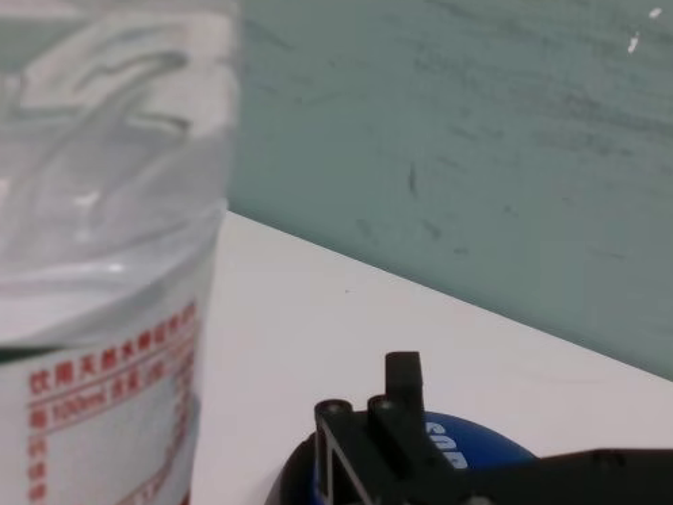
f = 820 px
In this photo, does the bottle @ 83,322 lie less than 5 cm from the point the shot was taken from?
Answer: Nope.
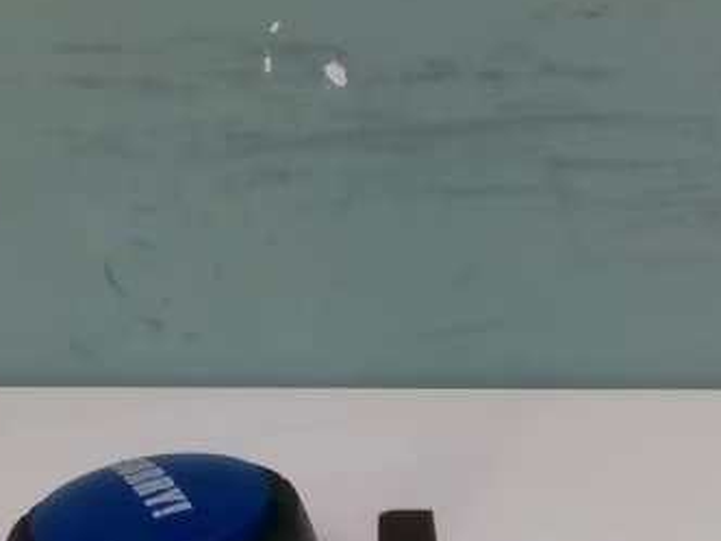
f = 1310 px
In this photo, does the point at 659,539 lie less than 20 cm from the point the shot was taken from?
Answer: Nope.
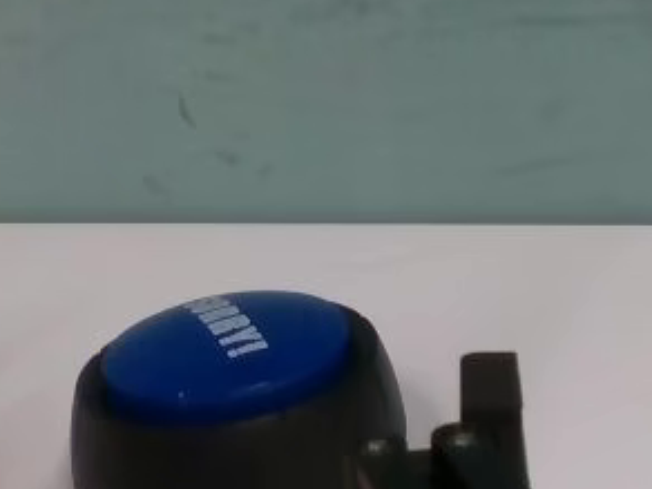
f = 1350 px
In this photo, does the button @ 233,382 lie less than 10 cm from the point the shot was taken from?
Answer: Nope.
